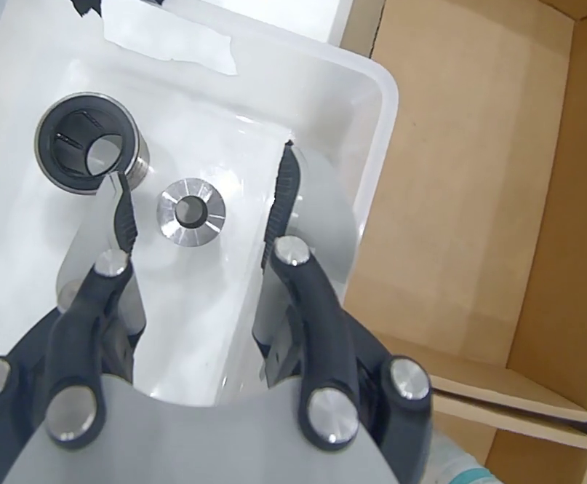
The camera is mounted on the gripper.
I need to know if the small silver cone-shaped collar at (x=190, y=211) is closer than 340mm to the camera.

yes

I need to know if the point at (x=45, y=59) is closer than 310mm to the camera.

yes

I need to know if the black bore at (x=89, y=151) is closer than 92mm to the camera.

no

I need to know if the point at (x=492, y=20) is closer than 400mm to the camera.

yes

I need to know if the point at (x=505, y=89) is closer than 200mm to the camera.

no

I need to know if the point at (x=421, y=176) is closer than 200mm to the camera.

no

